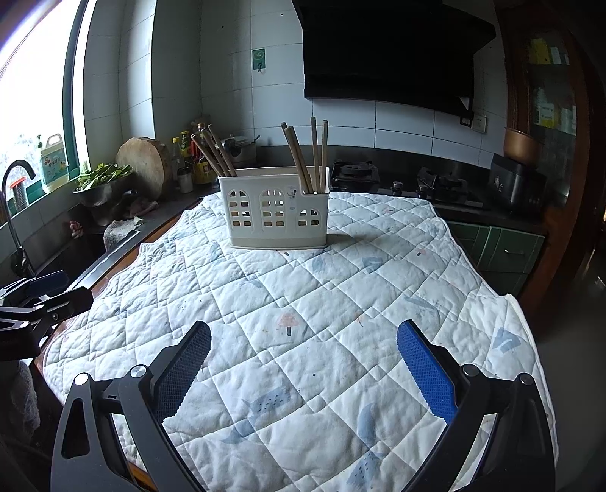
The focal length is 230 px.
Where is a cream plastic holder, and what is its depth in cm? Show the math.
Pixel: (268, 210)
Endpoints: (225, 210), (327, 206)
Apparent size = √((327 - 225)² + (210 - 206)²) = 102 px
True size ≈ 18.4 cm
Distance from the camera = focal length × true size / apparent size = 230 × 18.4 / 102 = 41.5 cm
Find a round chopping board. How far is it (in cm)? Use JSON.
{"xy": [148, 158], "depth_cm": 69.5}
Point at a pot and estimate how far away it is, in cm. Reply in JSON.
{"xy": [241, 149], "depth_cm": 99.4}
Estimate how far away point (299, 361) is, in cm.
23.9
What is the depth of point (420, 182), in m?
0.966
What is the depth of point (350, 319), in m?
0.289
